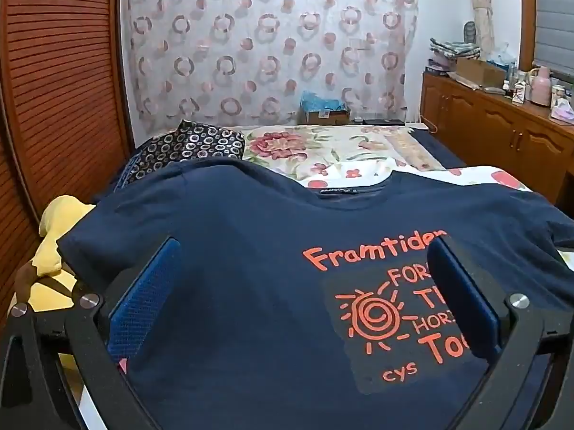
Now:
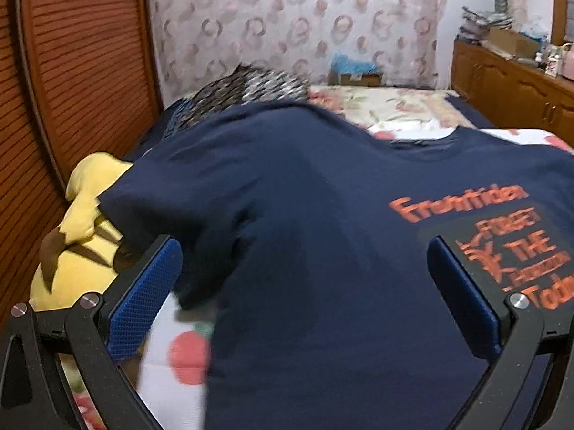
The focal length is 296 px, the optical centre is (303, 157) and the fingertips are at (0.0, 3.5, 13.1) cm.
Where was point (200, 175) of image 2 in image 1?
[136, 228]
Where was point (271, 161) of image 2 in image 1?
[193, 217]
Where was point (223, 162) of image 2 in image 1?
[154, 216]
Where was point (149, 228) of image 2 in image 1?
[95, 269]
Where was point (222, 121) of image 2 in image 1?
[160, 177]
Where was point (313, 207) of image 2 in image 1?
[225, 258]
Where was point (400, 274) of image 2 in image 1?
[298, 317]
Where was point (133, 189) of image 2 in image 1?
[84, 236]
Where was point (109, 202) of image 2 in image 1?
[65, 246]
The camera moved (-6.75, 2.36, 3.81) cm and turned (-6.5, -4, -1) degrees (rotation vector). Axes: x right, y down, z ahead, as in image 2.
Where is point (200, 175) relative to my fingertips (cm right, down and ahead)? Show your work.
Match in image 1: (136, 228)
Lens distortion: too large to triangulate
Depth by eye ≈ 24.5 cm
Right of the camera ≈ -8.9 cm
Down from the camera ≈ 1.6 cm
Offset = (right, down, depth) − fingertips = (-8.9, 1.6, 24.5) − (0.0, 3.5, 13.1) = (-8.9, -1.9, 11.4) cm
Between the fingers? no
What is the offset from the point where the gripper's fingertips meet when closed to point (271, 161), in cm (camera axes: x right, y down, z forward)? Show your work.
Match in image 1: (193, 217)
Lens distortion: too large to triangulate
Depth by eye ≈ 26.1 cm
Right of the camera = (x − centre x) × depth / focal length = (271 − 303) × 26.1 / 296 = -2.8 cm
Down from the camera = (y − centre y) × depth / focal length = (161 − 157) × 26.1 / 296 = 0.4 cm
Offset = (right, down, depth) − fingertips = (-2.8, 0.4, 26.1) − (0.0, 3.5, 13.1) = (-2.8, -3.1, 13.0) cm
Between the fingers? no
